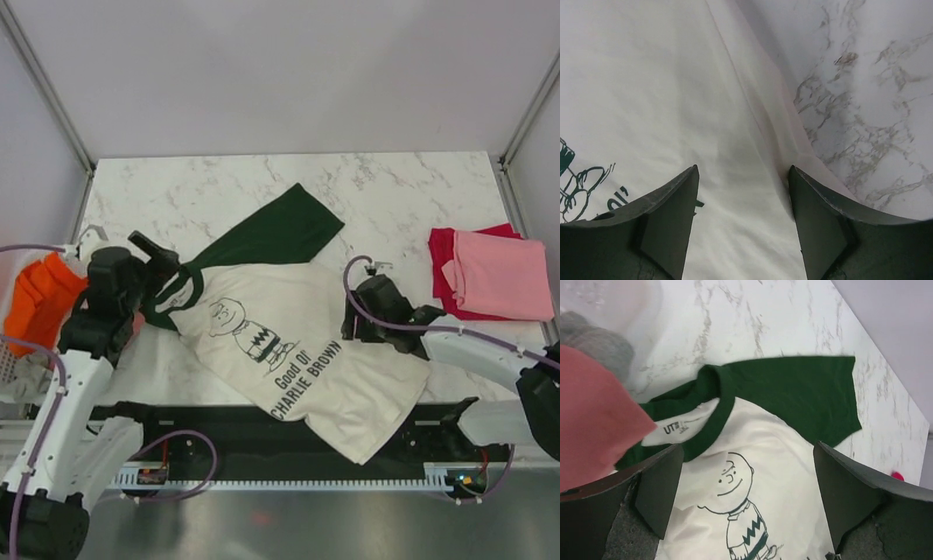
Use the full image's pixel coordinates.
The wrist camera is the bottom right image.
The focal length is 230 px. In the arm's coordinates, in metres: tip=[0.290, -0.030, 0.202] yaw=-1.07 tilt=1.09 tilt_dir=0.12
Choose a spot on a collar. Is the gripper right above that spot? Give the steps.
Collar: at (706, 385)
Where the gripper would land: (667, 446)
Gap right in the image ≈ 0.048 m
Gap up in the image ≈ 0.085 m
Image right, in the arm's axes = (cos(yaw), sin(yaw)) = (cos(-1.07), sin(-1.07)) = (0.480, -0.877)
Image up, in the arm's axes = (-sin(yaw), cos(yaw)) = (0.877, 0.480)
Move = gap right × image right + gap up × image up = 0.048 × (0.480, -0.877) + 0.085 × (0.877, 0.480) = (0.098, -0.001) m
Target = tip + move = (0.290, -0.030) + (0.098, -0.001) = (0.388, -0.031) m
Distance to move = √(0.098² + (-0.001)²) = 0.098 m
Lined up (within 0.02 m)? 0.098 ≥ 0.02, so no
